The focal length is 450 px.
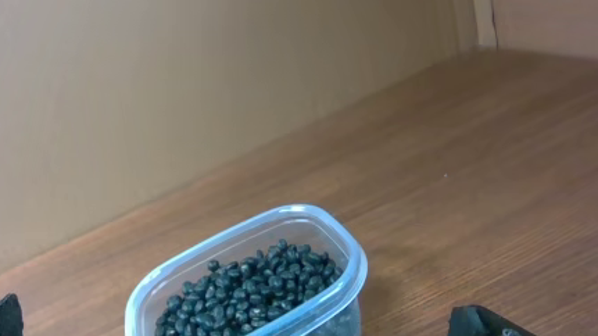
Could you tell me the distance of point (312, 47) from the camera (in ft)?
2.08

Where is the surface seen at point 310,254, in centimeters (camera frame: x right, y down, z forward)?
(0.7, 6.3, 33.4)

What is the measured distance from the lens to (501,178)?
428 millimetres

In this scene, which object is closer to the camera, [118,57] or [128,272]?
[128,272]

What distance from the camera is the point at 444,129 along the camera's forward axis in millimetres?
538

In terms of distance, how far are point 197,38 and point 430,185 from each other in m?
0.34

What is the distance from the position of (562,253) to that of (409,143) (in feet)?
0.73

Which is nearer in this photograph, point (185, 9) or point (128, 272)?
point (128, 272)

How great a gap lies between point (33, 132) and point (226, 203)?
10.33 inches

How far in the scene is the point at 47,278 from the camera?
1.706ft

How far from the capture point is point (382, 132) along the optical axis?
1.904 ft

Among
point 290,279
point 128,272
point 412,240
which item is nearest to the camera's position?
point 290,279

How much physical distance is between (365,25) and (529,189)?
1.131ft

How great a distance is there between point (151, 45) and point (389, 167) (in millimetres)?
326

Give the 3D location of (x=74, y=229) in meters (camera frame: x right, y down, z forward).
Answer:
(-0.312, 0.086, 0.591)

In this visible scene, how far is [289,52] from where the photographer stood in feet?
2.04

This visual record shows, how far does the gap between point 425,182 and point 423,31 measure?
32.1 centimetres

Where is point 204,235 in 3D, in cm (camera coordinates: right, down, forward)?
(-10.7, 7.5, 49.7)

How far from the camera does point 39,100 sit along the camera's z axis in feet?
1.71

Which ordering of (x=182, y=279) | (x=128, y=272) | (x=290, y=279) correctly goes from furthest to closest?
(x=128, y=272) > (x=182, y=279) > (x=290, y=279)

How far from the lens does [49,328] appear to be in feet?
1.42

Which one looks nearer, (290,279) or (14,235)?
(290,279)

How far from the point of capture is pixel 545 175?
1.359ft
